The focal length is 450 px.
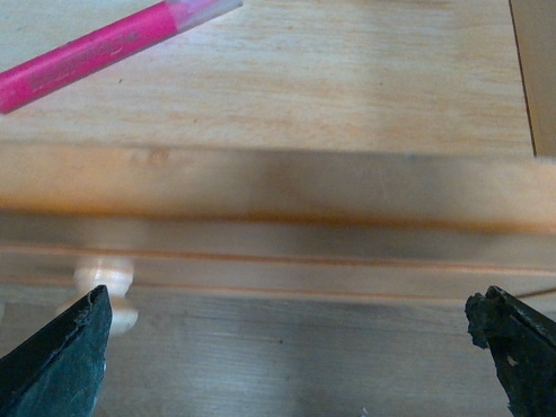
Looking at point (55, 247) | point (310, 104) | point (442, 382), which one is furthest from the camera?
point (442, 382)

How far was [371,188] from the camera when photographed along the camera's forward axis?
7.9 centimetres

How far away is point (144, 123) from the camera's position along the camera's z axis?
196 mm

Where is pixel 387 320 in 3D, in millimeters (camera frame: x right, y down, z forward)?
(110, 113, 462)

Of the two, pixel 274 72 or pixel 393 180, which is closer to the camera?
pixel 393 180

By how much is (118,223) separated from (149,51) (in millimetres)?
148

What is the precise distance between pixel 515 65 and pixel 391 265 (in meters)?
0.146

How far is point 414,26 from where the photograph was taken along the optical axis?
21.5cm

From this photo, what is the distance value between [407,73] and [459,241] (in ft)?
0.454

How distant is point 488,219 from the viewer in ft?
0.259

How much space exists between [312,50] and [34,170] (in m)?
0.160

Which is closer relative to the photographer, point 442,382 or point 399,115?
point 399,115

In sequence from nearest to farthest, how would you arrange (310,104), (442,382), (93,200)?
(93,200) < (310,104) < (442,382)

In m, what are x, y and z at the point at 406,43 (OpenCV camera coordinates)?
(0.060, -0.078, 0.212)

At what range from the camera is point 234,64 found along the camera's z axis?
0.206 metres

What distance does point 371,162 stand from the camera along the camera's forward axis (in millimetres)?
80

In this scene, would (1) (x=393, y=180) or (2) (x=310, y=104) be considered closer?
(1) (x=393, y=180)

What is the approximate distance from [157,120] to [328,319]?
1.059ft

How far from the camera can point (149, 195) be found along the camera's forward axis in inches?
3.06

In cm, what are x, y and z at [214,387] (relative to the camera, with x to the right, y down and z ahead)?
(-6.2, 17.6, 44.2)

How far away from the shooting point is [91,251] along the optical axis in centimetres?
11.3

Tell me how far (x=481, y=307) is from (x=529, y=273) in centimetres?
2.3

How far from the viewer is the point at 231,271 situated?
13.2cm
